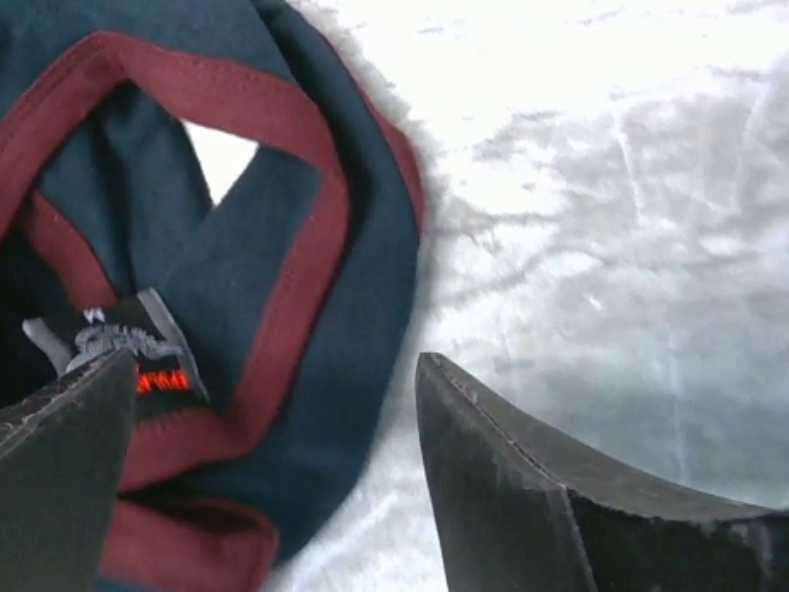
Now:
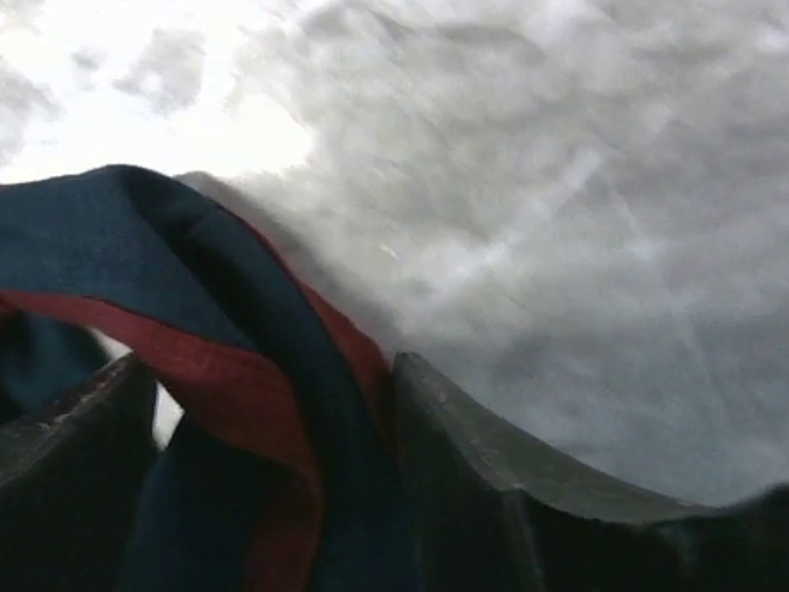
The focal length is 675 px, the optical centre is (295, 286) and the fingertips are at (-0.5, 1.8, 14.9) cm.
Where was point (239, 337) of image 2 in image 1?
[301, 83]
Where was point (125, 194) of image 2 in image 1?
out of view
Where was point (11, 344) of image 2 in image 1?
[117, 110]
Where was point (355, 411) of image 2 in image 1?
[391, 177]
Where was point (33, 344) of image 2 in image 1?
[132, 117]
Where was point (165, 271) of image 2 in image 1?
[254, 30]
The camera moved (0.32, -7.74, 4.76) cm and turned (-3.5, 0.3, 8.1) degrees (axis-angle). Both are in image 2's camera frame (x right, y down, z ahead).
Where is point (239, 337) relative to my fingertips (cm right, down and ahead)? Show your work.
Same point in image 1: (301, 83)
Lens distortion: small
Without the rotation = (301, 83) rotated by (3.5, -0.3, -8.1) degrees = (265, 39)
Parallax in y = 39 − 337 = -298 px
Pixels from centre = 39 − 286 = -247 px
Depth = (focal length × move down − pixels from centre × move ahead) / parallax = (675 × (-7.74) − (-247) × 4.76) / (-298) = (-5224.5 − (-1175.72)) / (-298) = -4048.78 / (-298) = 13.6 cm
Right of the camera = (x − centre x) × depth / focal length = (239 − 295) × 13.6 / 675 = -1.1 cm
Down from the camera = (y − centre y) × depth / focal length = (337 − 286) × 13.6 / 675 = 1.0 cm
From the fingertips = (right, down, depth) − fingertips = (-1.1, 1.0, 13.6) − (-0.5, 1.8, 14.9) = (-0.6, -0.8, -1.3) cm
Between the fingers? maybe
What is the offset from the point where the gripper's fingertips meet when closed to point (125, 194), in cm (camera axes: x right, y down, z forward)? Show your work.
Same point in image 1: out of view, so can't triangulate
Estimated depth ≈ 14.0 cm
Right of the camera = (x − centre x) × depth / focal length = (125 − 295) × 14.0 / 675 = -3.5 cm
Down from the camera = (y − centre y) × depth / focal length = (194 − 286) × 14.0 / 675 = -1.9 cm
From the fingertips = (right, down, depth) − fingertips = (-3.5, -1.9, 14.0) − (-0.5, 1.8, 14.9) = (-3.0, -3.7, -0.9) cm
Between the fingers? no
